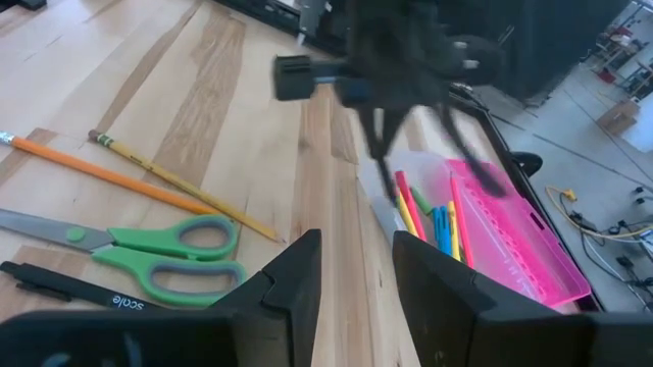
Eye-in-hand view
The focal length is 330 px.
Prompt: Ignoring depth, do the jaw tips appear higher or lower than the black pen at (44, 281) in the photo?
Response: Higher

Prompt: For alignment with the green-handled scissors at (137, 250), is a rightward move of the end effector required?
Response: No

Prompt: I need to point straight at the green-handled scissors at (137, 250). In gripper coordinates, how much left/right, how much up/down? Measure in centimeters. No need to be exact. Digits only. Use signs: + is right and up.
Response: [-15, -7]

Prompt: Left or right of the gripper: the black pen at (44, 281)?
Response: left

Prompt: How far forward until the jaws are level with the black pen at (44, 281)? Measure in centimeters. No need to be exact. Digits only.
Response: 7

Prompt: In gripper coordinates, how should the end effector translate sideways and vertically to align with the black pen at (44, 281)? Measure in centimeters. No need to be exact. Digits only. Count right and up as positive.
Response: [-18, -7]

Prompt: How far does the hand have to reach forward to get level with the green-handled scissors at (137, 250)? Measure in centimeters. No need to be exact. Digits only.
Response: 11

